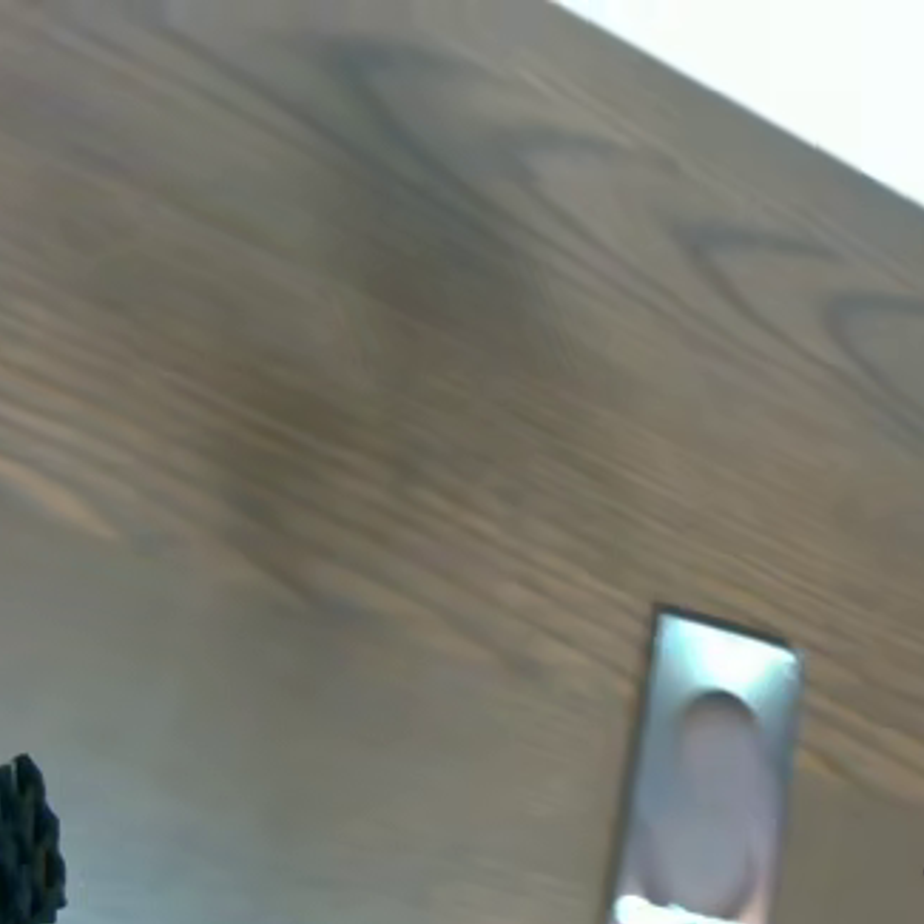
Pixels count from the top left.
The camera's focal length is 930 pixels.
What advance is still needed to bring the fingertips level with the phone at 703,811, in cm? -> Approx. 23.7 cm.
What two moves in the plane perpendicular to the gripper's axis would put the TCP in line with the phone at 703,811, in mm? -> The gripper should go 88 mm to the right and 225 mm down.
